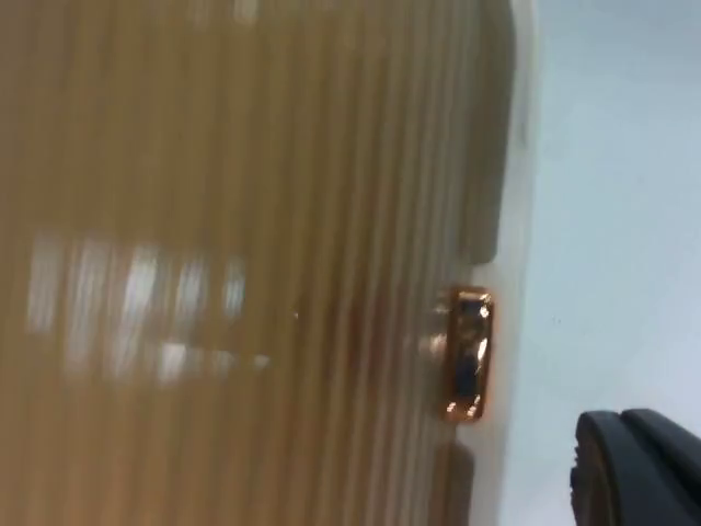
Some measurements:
From this vantage point, how far off is the spot at pixel 562,342? (Unit: m) Answer in JSON. Answer: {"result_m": 0.346}
Compute the depth of the spot at pixel 570,241 in camera coordinates. (Unit: m) Answer in JSON. Answer: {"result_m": 0.350}
Estimate depth: the spot at pixel 621,404. (Unit: m) Answer in JSON. Answer: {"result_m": 0.334}
Tell me if the spot at pixel 641,278 is nearer to the camera than 0.7 metres. Answer in JSON. Answer: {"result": true}
The spot at pixel 562,342 is how far from the spot at pixel 570,241? (Unit: m) Answer in JSON. Answer: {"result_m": 0.052}
